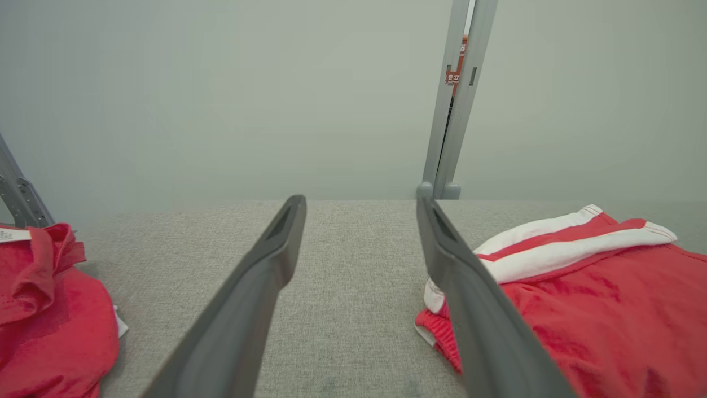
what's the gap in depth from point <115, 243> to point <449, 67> 0.247m.
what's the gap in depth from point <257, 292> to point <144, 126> 0.494m.
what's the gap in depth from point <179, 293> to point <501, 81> 0.318m.
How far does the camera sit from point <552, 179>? 0.660m.
